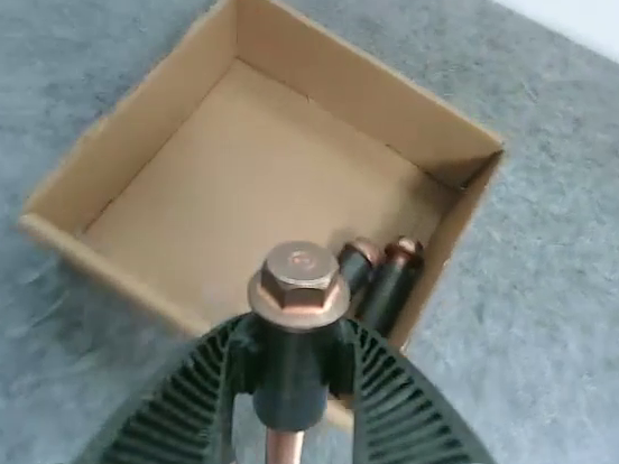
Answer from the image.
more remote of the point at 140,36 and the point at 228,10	The point at 140,36
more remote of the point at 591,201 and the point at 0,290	The point at 591,201
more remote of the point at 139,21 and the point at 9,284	The point at 139,21
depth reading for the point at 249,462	22.4 cm
